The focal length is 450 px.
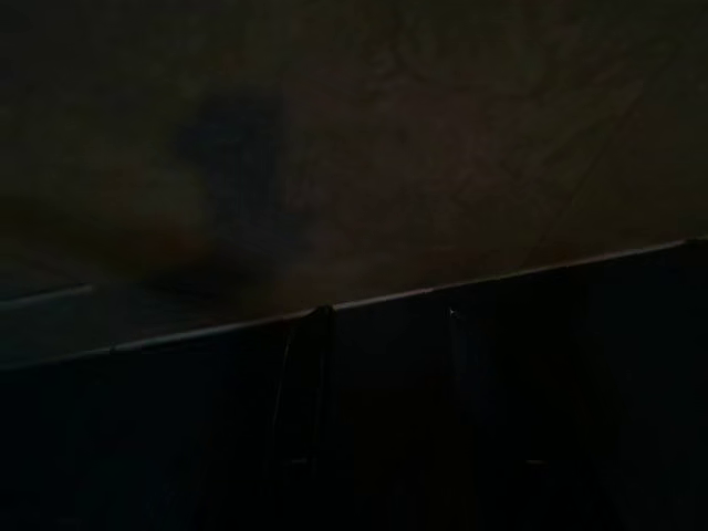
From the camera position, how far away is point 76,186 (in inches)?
10.73

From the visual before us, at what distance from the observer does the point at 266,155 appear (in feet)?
0.884

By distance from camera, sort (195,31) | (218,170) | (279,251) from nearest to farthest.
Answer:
1. (195,31)
2. (218,170)
3. (279,251)

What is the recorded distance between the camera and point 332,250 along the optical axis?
41.7cm

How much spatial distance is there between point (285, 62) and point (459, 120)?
0.109 metres

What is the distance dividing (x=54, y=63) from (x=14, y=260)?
0.225m

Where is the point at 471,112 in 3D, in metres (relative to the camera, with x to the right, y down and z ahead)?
(0.069, -0.084, 0.258)

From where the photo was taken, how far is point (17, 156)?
0.242m

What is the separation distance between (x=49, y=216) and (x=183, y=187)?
0.318ft

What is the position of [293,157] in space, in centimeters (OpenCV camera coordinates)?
(-3.7, -6.2, 27.5)

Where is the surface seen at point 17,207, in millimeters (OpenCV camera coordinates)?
(-215, -32, 285)

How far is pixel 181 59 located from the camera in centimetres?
20.1

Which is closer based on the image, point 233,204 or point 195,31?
point 195,31

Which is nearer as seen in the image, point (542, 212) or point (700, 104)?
point (700, 104)

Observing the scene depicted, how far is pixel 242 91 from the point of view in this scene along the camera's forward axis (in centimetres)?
22.2

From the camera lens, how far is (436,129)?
0.882 ft

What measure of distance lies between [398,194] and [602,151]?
0.481ft

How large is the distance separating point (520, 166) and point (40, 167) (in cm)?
30.6

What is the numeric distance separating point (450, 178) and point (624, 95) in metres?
0.115

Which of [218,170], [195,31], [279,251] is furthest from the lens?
[279,251]

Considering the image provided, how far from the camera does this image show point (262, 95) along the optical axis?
0.226 metres

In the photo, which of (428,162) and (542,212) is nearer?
(428,162)

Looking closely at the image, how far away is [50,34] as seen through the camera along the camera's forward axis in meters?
0.183
